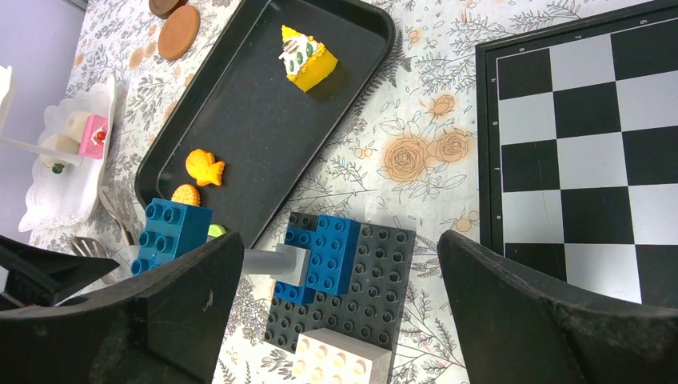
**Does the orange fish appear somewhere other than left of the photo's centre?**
no

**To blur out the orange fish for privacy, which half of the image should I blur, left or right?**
left

